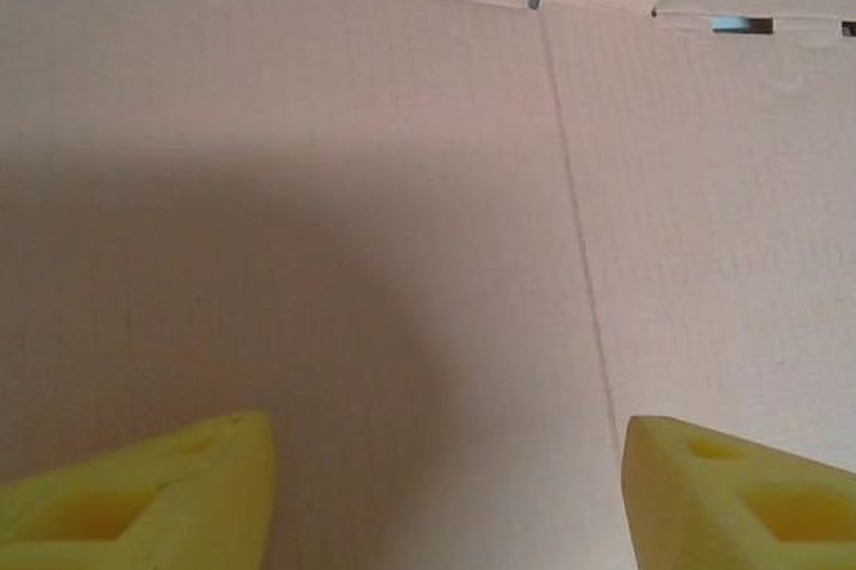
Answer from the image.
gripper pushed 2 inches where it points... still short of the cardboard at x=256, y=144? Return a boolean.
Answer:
False
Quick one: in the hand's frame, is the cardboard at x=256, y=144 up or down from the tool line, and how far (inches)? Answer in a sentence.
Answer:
To line the gripper up with the cardboard at x=256, y=144 in its own frame, it must move 1.3 inches up.
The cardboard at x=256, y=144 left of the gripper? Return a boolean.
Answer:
True
